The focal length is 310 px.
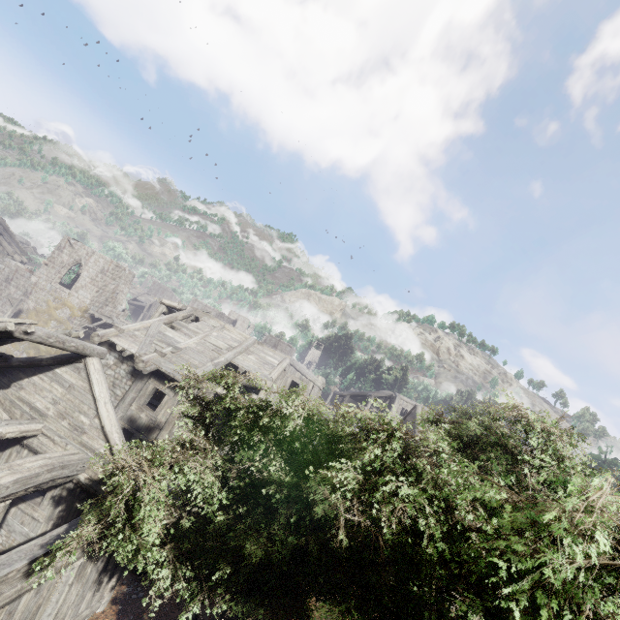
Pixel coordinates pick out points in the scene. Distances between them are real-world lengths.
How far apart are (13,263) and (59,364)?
2842 centimetres

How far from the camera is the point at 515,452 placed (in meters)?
5.89

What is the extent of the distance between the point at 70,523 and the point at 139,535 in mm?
3064

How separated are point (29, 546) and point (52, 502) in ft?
15.1

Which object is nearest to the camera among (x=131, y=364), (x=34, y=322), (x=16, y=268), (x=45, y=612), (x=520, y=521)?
(x=520, y=521)

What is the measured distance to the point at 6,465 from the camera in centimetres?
775

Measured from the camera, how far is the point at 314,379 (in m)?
18.1

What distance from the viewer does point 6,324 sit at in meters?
7.78

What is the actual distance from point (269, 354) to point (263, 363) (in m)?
1.25

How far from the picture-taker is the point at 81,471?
9484mm

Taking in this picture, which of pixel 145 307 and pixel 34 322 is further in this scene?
pixel 145 307

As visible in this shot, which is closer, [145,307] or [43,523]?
[43,523]

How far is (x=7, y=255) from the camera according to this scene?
34.2 meters

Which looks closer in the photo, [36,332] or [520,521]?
[520,521]

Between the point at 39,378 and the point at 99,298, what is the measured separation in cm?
2085

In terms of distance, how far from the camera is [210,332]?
17781 millimetres

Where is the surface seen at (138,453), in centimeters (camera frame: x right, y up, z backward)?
(-312, -261, -562)

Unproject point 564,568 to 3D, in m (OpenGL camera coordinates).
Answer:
(1.56, -1.59, -1.91)

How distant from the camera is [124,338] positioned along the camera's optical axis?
47.3 ft

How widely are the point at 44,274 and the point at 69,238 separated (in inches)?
155

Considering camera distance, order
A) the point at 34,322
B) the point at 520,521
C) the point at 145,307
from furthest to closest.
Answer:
1. the point at 145,307
2. the point at 34,322
3. the point at 520,521

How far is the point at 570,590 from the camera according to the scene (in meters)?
1.96

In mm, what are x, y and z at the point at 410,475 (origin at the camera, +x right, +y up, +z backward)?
(1469, -2421, -4543)
